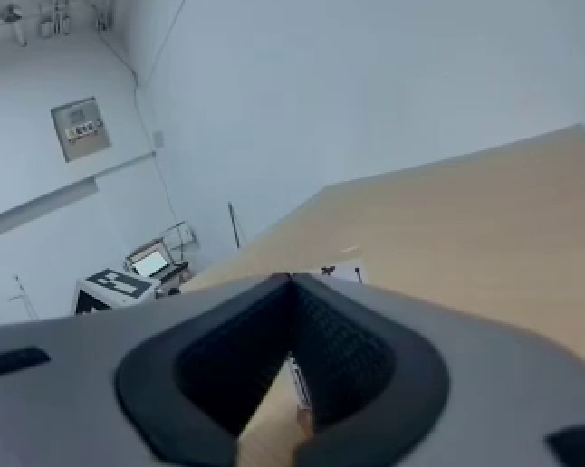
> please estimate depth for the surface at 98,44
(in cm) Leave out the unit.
182.6
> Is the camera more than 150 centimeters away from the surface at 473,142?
Nope
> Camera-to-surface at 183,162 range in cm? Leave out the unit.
208.3
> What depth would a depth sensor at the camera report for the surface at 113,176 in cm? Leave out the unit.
217.1
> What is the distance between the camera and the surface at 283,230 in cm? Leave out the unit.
91.2
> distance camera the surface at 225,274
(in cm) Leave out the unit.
77.7
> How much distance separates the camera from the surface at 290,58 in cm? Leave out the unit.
92.9
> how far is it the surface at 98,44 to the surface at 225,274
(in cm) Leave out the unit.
267.8
